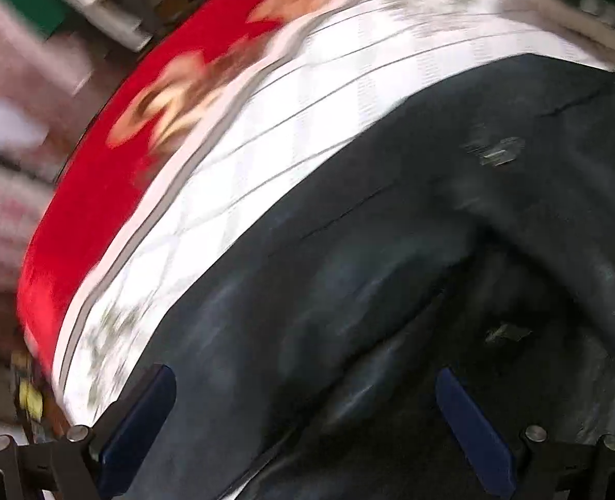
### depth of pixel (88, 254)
about 33.3 cm

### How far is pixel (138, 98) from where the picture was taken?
about 39.6 cm

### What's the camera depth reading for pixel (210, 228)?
about 27.7 cm

